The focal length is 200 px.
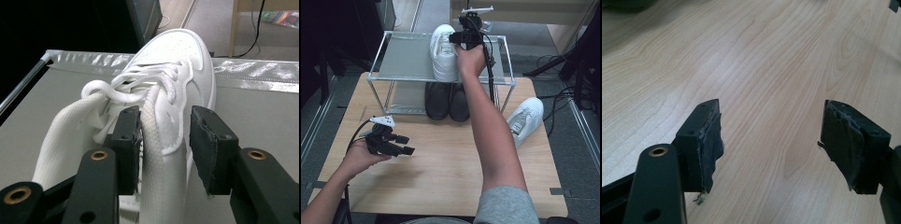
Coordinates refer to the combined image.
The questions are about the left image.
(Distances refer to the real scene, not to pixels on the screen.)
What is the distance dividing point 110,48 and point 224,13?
3.817 feet

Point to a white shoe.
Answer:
[162,93]

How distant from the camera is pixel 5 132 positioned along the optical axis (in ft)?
0.862

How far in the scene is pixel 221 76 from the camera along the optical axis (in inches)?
9.02

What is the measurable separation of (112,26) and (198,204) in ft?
4.035

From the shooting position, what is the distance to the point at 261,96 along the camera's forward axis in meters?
0.207

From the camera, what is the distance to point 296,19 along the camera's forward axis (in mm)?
1513

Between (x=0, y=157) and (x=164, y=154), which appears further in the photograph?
(x=0, y=157)

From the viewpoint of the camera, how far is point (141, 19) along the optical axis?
145.3 cm

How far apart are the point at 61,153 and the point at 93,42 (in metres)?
1.222

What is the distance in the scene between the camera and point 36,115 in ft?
0.883

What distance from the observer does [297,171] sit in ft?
0.524

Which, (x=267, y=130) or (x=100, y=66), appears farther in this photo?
(x=100, y=66)

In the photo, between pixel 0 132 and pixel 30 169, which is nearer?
pixel 30 169

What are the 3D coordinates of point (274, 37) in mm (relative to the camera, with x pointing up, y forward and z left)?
(537, 1457, -901)

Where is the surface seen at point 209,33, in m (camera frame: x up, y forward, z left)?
(0.648, 1.679, -0.499)

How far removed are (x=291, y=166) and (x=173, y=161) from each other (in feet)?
0.462

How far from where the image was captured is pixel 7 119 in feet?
0.910
